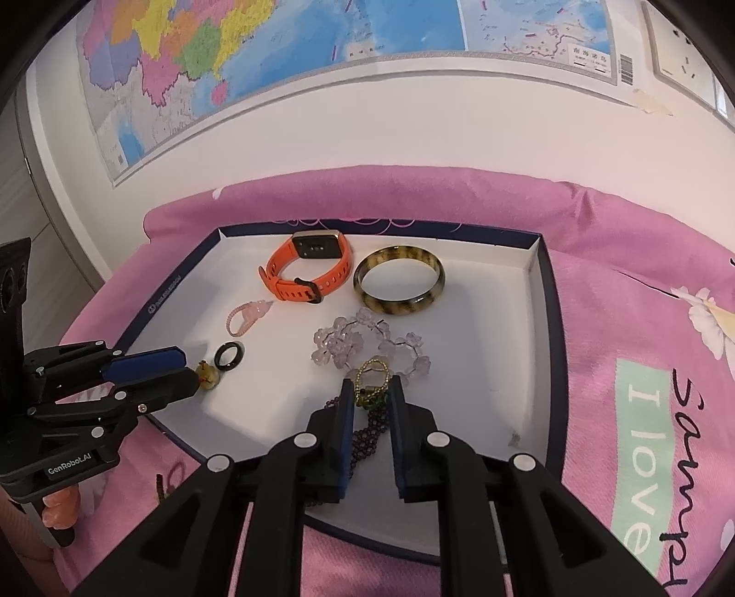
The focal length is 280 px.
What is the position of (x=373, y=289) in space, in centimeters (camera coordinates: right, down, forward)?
(0.3, -2.0, 19.1)

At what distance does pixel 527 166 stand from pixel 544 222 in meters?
0.054

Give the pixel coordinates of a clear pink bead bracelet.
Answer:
(367, 342)

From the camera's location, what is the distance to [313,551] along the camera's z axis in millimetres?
92

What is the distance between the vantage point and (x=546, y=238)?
0.697 ft

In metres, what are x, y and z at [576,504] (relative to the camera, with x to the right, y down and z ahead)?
(0.054, 0.049, 0.046)

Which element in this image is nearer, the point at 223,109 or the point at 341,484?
the point at 341,484

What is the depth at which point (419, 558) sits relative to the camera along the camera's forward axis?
0.066 metres

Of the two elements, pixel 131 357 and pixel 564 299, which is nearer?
pixel 131 357

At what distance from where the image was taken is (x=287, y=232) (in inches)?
9.20

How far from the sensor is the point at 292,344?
0.173m

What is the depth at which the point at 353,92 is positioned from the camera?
0.662 feet

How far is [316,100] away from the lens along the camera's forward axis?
0.713ft

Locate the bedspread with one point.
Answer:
(643, 367)

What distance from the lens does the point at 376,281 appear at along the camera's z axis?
19.5cm

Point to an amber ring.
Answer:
(209,374)

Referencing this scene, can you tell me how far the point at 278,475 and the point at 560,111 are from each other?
0.294 m

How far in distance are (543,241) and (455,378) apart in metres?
0.105

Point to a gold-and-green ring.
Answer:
(372,381)

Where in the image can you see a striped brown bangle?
[398, 286]

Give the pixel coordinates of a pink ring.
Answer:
(245, 315)

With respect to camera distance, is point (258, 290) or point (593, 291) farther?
point (258, 290)

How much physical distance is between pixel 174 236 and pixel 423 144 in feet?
1.380
